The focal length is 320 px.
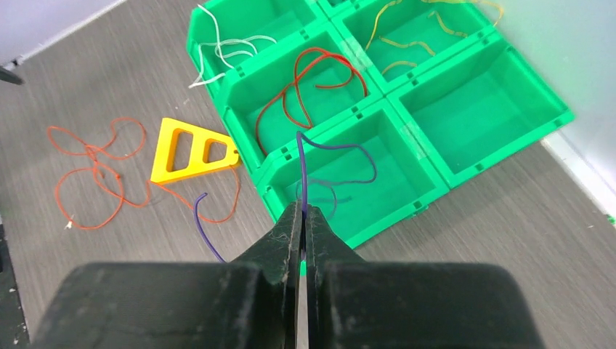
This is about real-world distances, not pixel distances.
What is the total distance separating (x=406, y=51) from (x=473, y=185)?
202 mm

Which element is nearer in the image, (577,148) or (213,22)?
(577,148)

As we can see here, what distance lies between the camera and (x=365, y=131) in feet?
1.252

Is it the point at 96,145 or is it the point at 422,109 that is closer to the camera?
the point at 422,109

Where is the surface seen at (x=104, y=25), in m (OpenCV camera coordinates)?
(-0.355, -0.260, 0.537)

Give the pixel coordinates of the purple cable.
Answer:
[301,167]

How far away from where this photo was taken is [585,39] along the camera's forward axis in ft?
1.005

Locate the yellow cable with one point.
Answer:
(406,46)

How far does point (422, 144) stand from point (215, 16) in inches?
12.63

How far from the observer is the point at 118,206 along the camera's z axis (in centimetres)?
44.9

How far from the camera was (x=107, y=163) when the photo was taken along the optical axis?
1.541 ft

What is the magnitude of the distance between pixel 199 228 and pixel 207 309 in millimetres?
418

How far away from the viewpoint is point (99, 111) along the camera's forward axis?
1.623 ft

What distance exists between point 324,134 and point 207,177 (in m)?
0.192

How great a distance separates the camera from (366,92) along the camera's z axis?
13.96 inches

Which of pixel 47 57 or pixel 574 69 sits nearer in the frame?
pixel 574 69

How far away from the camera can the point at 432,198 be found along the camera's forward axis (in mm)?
312

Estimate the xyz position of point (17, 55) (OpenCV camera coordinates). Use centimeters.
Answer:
(-52.5, -21.6, 56.1)

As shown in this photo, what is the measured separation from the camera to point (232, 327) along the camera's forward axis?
0.104 feet

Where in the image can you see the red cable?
(325, 55)
